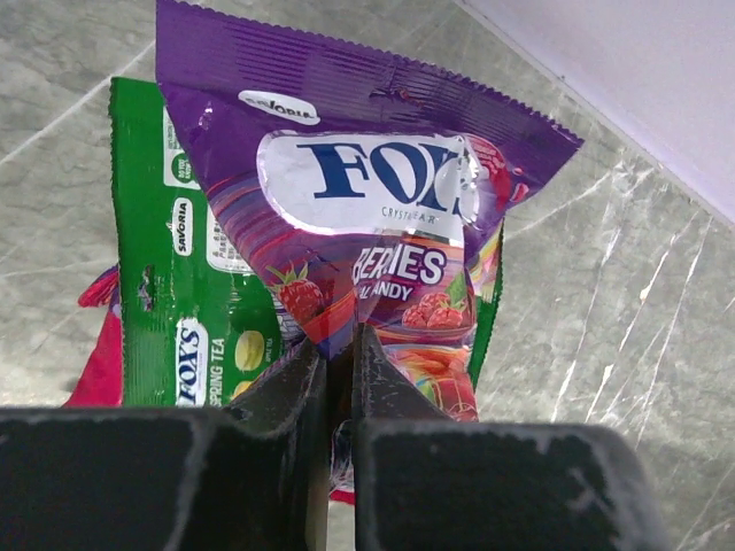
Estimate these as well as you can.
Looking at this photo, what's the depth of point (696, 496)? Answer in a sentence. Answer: I'd estimate 44.3 cm.
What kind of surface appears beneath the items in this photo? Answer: They are above a grey, marble-look surface with pale veins.
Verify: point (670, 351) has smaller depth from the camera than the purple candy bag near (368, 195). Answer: No.
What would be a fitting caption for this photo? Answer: A black gripper holds a purple bag of Fox's berry candy above other packets.
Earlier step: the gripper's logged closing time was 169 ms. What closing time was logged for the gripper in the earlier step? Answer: The logged closing time was 169 ms.
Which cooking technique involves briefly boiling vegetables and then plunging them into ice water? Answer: Blanching
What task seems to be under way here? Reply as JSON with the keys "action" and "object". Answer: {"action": "picking up", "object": "purple candy bag"}
